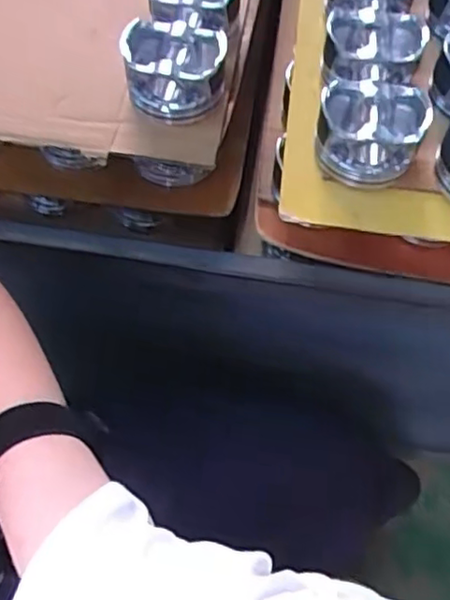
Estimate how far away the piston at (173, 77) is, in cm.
53.3
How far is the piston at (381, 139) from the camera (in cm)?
50.9
